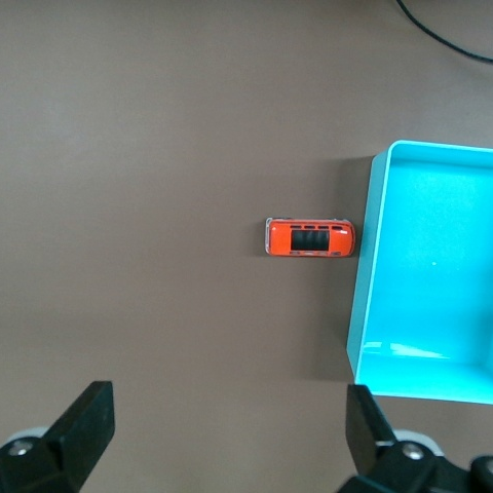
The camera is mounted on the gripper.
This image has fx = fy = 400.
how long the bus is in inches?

About 4.6 inches

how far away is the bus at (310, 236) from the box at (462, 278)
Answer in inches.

About 10.0 inches

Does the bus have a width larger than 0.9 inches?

Yes

